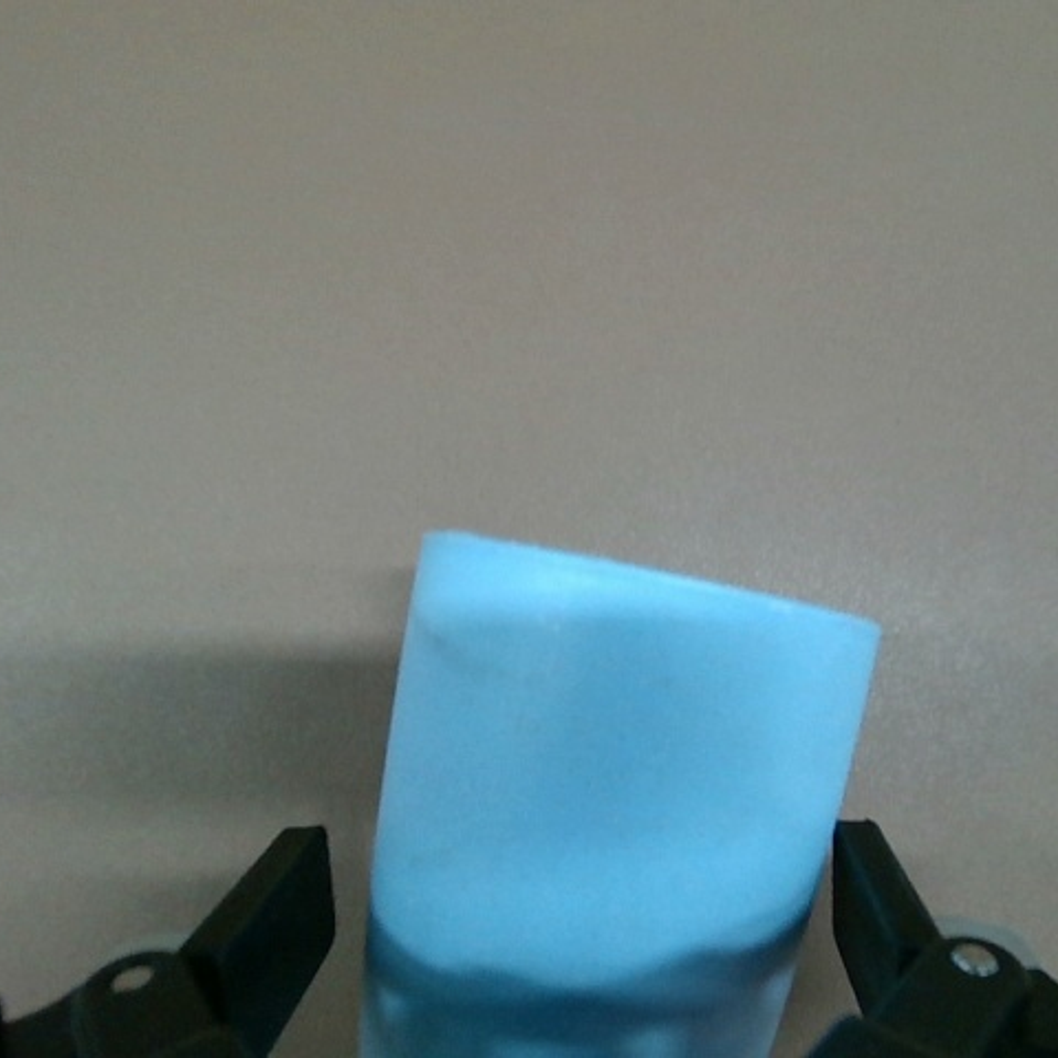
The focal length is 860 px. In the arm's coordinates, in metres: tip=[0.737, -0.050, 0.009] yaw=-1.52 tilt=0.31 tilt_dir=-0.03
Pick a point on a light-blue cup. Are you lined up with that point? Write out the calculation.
Light-blue cup: at (622, 739)
Going straight down, the gripper lands at: (584, 842)
Offset right in the image ~ 0.007 m
Offset up in the image ~ 0.023 m
Image right, in the arm's axes = (cos(yaw), sin(yaw)) = (cos(-1.52), sin(-1.52)) = (0.051, -0.999)
Image up, in the arm's axes = (-sin(yaw), cos(yaw)) = (0.999, 0.051)
Move = offset right * image right + offset up * image up = 0.007 * (0.051, -0.999) + 0.023 * (0.999, 0.051) = (0.023, -0.006) m
New position = tip + move = (0.737, -0.050) + (0.023, -0.006) = (0.760, -0.056) m
Length of the move = sqrt(0.023**2 + (-0.006)**2) = 0.024 m
Lined up (within 0.02 m)? 0.024 >= 0.02, so no
